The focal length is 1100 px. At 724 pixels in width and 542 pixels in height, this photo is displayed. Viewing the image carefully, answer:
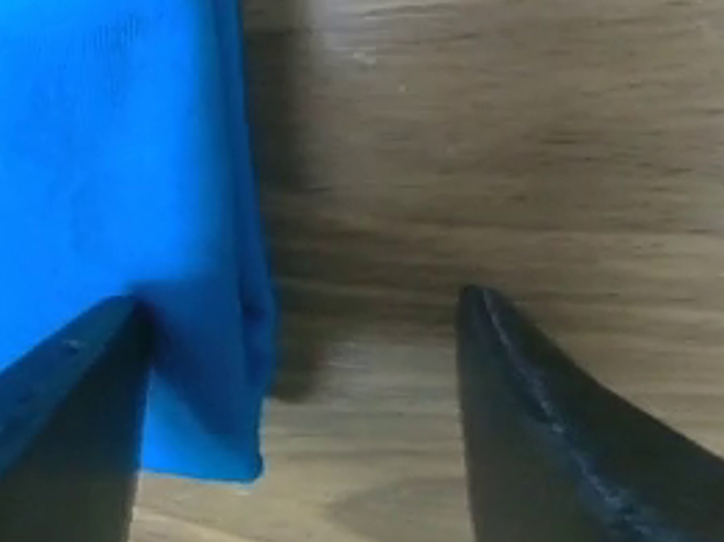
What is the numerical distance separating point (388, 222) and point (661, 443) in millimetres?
63

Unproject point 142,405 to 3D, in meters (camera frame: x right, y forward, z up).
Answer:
(-0.029, 0.143, -0.017)

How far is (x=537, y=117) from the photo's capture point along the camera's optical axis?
13.5cm

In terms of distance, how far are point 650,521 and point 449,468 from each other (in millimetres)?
93

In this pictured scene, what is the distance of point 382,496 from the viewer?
0.568ft

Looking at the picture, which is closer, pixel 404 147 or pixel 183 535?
pixel 404 147

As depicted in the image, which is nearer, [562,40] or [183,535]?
[562,40]

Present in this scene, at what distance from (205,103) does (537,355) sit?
0.051 metres

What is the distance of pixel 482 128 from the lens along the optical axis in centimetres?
13.8

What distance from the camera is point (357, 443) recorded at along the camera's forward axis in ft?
0.556

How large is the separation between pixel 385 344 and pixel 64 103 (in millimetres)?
56

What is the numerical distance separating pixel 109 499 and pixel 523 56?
70 millimetres

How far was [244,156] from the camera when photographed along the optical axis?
0.141m

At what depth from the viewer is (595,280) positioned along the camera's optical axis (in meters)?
0.143

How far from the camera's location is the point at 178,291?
146 mm

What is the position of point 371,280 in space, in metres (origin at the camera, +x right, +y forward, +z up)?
(0.001, 0.154, -0.001)

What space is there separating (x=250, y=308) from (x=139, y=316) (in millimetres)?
17

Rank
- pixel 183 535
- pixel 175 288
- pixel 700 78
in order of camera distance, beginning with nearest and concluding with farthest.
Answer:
pixel 700 78 → pixel 175 288 → pixel 183 535

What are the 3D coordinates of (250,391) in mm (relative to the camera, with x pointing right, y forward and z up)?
(-15, 151, -16)

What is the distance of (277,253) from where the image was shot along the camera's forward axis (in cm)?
15.7

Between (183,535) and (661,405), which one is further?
(183,535)

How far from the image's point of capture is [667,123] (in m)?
0.130

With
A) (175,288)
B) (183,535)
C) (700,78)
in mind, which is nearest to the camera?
(700,78)
